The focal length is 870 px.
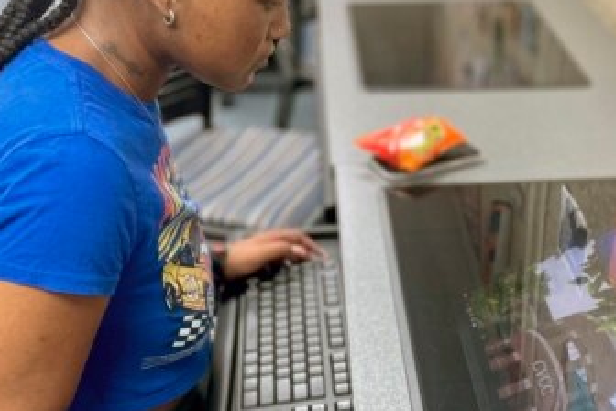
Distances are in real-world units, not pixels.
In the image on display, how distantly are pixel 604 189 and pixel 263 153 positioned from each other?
833 millimetres

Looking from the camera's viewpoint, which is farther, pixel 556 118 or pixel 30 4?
pixel 556 118

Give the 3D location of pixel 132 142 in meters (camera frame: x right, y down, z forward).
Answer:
(-0.15, -0.05, 0.74)

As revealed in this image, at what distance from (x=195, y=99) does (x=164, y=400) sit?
1.01 meters

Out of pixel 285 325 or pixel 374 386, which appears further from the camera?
pixel 285 325

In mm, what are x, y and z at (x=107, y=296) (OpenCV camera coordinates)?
(-157, 71, 698)

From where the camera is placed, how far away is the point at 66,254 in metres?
0.66

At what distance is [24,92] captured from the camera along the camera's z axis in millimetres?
723

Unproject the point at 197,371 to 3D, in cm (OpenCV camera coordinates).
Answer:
(-11, 17, 92)

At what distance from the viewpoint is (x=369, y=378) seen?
79 centimetres

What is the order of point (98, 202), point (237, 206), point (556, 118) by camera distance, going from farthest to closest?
point (237, 206)
point (556, 118)
point (98, 202)

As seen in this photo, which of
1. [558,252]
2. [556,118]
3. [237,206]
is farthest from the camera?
[237,206]

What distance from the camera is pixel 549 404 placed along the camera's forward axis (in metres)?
0.76

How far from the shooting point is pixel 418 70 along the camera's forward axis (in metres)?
1.49

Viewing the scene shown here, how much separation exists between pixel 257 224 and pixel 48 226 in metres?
0.87

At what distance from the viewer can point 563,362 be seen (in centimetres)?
82

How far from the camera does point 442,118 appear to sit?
4.18ft

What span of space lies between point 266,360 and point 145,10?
0.42 m

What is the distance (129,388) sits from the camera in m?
0.85

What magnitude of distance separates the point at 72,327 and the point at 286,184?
0.98 metres

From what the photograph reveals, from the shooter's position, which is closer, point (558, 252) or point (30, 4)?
point (30, 4)

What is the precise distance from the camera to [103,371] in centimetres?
83

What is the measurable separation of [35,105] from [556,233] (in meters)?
0.60
